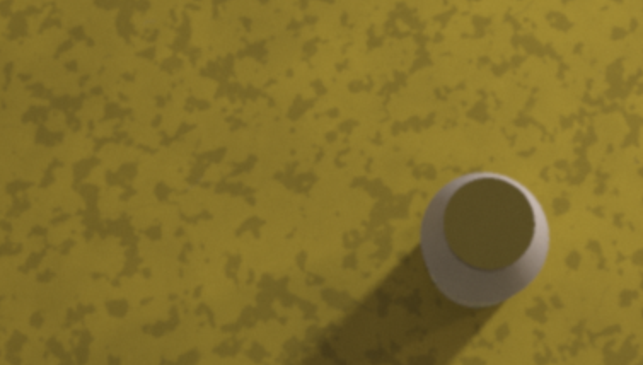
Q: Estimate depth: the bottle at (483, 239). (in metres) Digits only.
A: 0.268
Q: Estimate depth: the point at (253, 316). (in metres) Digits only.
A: 0.408
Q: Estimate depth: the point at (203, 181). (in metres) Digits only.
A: 0.423
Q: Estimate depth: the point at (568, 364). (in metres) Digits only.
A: 0.382
